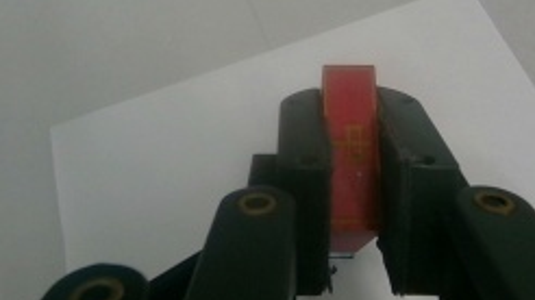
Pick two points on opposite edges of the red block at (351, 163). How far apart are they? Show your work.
True size ≈ 4.0 cm
Edge pixels: (348, 65), (355, 250)
Size in the image = √((355 − 348)² + (250 − 65)²) = 185 px
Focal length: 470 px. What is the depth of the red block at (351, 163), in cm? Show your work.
Depth = focal length × true size / size in the image = 470 × 4.0 / 185 = 10.2 cm
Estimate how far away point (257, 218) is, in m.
0.068
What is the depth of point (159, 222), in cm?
13.7
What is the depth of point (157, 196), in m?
0.140
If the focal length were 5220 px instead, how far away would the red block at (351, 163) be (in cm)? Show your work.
Depth = focal length × true size / size in the image = 5220 × 4.0 / 185 = 112.9 cm
